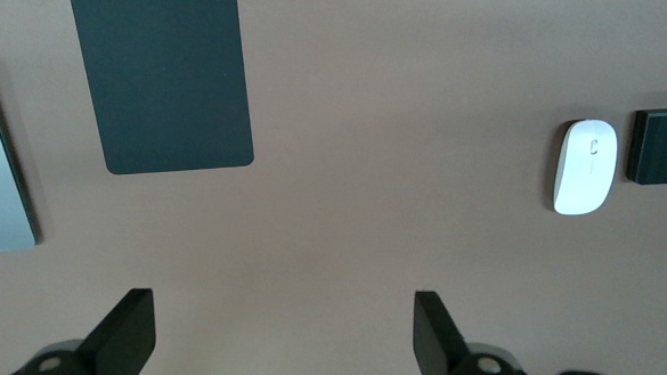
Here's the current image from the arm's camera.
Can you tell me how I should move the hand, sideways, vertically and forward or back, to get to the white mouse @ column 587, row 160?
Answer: 31.0 centimetres to the right, 2.1 centimetres up and 31.5 centimetres forward.
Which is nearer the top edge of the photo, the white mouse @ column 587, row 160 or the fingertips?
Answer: The white mouse @ column 587, row 160.
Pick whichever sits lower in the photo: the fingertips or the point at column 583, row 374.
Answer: The point at column 583, row 374.
